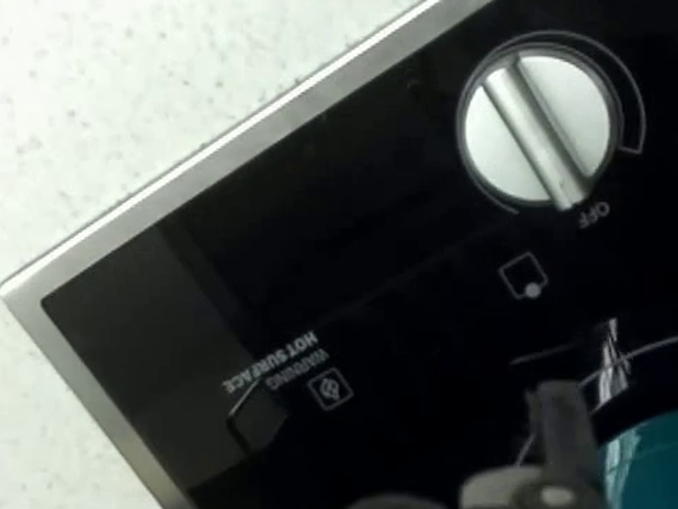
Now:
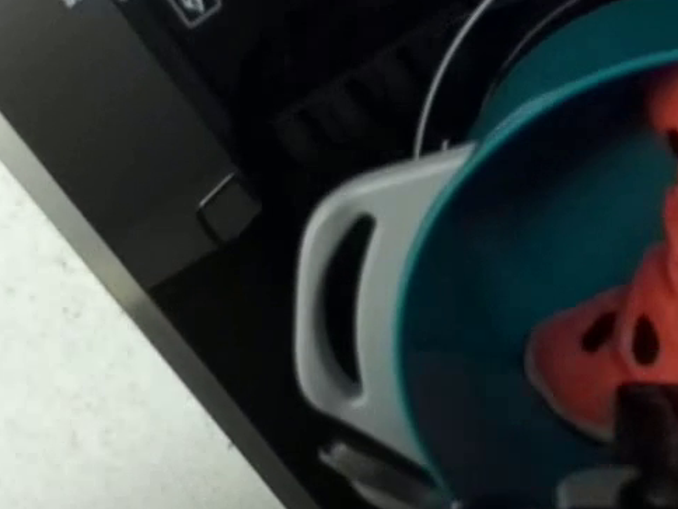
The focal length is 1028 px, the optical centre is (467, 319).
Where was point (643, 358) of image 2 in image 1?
out of view
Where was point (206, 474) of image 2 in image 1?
out of view
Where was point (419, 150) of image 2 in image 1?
hidden
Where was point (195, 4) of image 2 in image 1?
[332, 394]
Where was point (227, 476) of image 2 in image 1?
out of view
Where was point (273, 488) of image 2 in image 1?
out of view
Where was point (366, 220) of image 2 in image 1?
out of view
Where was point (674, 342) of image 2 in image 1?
out of view
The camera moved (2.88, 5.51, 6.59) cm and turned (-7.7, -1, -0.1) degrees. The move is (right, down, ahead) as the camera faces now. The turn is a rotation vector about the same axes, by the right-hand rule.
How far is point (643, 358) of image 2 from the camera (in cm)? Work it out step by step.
In image 1: out of view, so can't triangulate
Depth ≈ 21.9 cm
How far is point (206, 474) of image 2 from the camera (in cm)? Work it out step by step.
In image 1: out of view, so can't triangulate
Depth ≈ 31.1 cm
